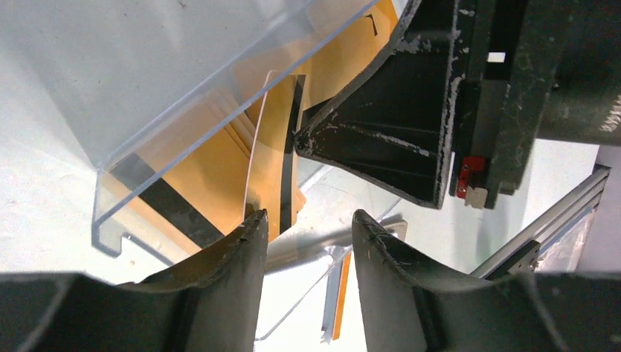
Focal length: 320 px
Query: Compare the depth of the spot at <558, 251> and the spot at <280, 221>. Which is farther?
a) the spot at <558, 251> b) the spot at <280, 221>
Result: a) the spot at <558, 251>
Query: Compare the depth of the spot at <414, 200> and the spot at <534, 40>. Which is farther?
a) the spot at <414, 200> b) the spot at <534, 40>
Result: a) the spot at <414, 200>
Query: Compare the depth of the spot at <143, 104> and the spot at <532, 237>. Which is farther?
a) the spot at <143, 104> b) the spot at <532, 237>
Result: b) the spot at <532, 237>
